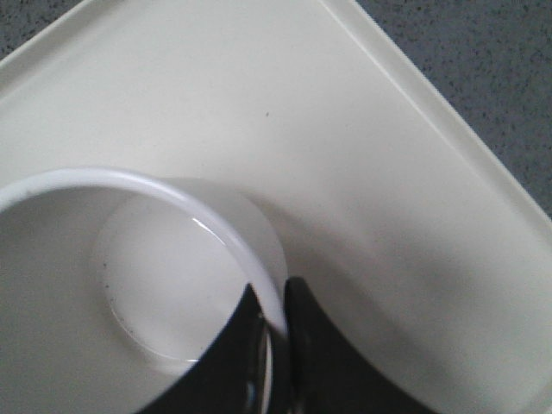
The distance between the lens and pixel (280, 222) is 9 in.
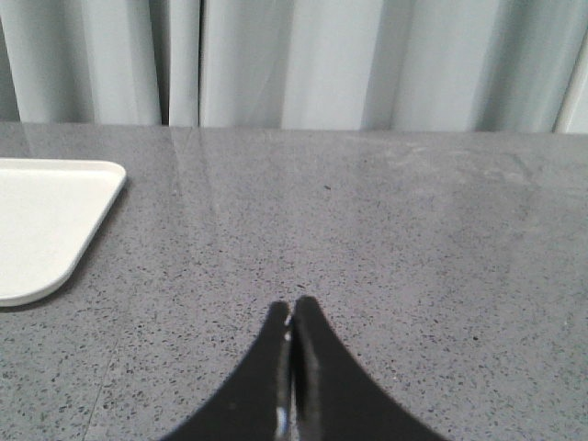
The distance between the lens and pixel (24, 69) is 23 in.
